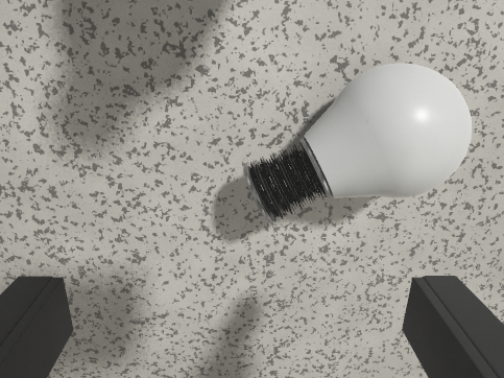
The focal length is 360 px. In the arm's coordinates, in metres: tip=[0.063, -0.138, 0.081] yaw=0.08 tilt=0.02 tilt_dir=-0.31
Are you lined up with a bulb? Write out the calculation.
Bulb: at (372, 142)
Spot straight below the gripper: (234, 174)
Error right in the picture: about 0.043 m
Error up in the picture: about 0.029 m
Picture right, in the arm's axes = (cos(yaw), sin(yaw)) = (cos(0.08), sin(0.08)) = (0.997, 0.080)
Picture up, in the arm's axes = (-sin(yaw), cos(yaw)) = (-0.080, 0.997)
Move = error right * picture right + error up * picture up = 0.043 * (0.997, 0.080) + 0.029 * (-0.080, 0.997) = (0.041, 0.032) m
Target = tip + move = (0.063, -0.138) + (0.041, 0.032) = (0.104, -0.106) m
Length of the move = sqrt(0.041^2 + 0.032^2) = 0.052 m
Lined up (within 0.02 m)? 0.052 >= 0.02, so no
